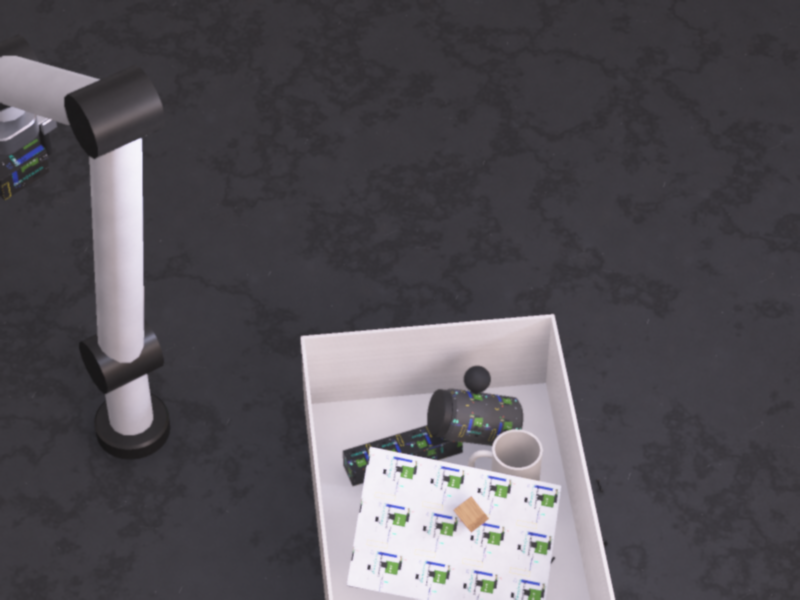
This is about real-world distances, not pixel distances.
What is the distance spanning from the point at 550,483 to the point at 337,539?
349 millimetres

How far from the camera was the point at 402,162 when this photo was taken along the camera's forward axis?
375.7 cm

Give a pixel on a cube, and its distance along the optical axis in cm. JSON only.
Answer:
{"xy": [471, 514], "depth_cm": 308.2}

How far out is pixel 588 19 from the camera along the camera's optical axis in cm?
400.7

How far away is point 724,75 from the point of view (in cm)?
390.6

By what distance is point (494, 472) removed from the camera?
3153mm

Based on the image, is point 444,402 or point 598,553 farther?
point 444,402

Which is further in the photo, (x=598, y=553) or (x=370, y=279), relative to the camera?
(x=370, y=279)

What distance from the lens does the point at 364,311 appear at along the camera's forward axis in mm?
3527

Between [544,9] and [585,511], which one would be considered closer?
[585,511]

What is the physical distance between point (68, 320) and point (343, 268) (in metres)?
0.474

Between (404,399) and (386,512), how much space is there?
336 millimetres

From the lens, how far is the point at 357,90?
3878mm

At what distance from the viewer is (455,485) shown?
10.287 feet

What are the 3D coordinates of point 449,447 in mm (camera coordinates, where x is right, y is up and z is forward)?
(78, -233, 3305)

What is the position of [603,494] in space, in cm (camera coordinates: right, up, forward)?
(31.9, -30.5, 328.2)

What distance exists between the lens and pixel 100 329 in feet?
10.222

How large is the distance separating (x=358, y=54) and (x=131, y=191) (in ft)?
3.971

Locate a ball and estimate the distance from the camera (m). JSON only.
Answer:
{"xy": [477, 379], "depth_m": 3.246}
